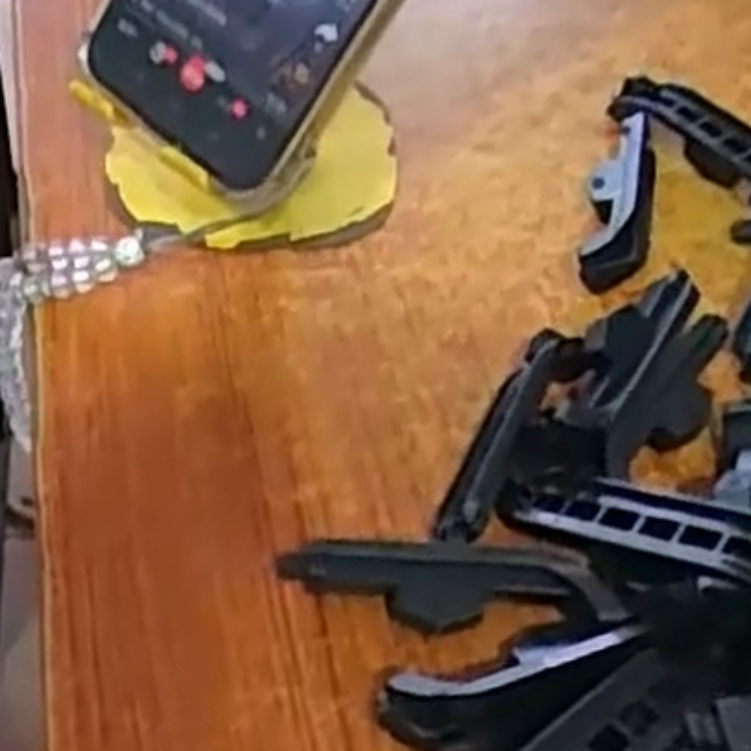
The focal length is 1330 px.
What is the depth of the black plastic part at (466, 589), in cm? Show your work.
Edge pixels: (283, 578), (600, 580)
True size ≈ 7.2 cm
Size in pixels = √((600 − 283)² + (580 − 578)²) = 317 px
Distance = focal length × true size / size in pixels = 1330 × 7.2 / 317 = 30.2 cm
